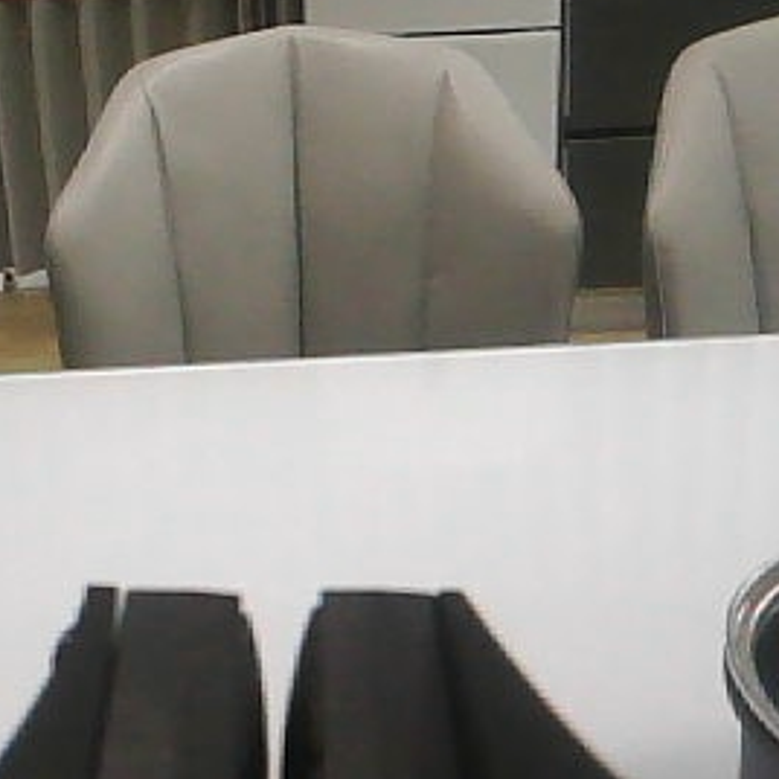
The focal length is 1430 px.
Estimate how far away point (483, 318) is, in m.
1.232
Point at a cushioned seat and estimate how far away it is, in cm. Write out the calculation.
Position in the image: (292, 187)
Edge pixels: (57, 204), (559, 176)
Span in pixels = √((559 - 57)² + (204 - 176)²) = 503 px
Actual span ≈ 42.0 cm
Depth = focal length · actual span / span in pixels = 1430 · 42.0 / 503 = 119.4 cm
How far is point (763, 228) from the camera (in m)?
1.257
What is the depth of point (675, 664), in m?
0.536
